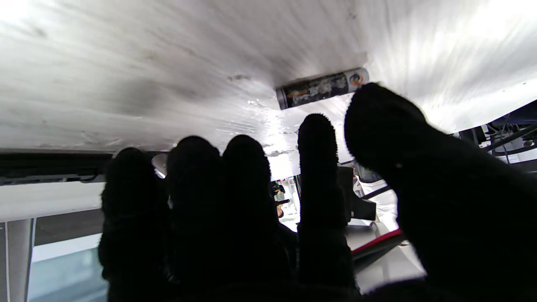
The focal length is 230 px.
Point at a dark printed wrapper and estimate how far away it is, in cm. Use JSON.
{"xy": [322, 87], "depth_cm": 10.3}
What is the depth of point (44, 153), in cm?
11.9
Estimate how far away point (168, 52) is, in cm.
6.7
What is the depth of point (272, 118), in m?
0.148
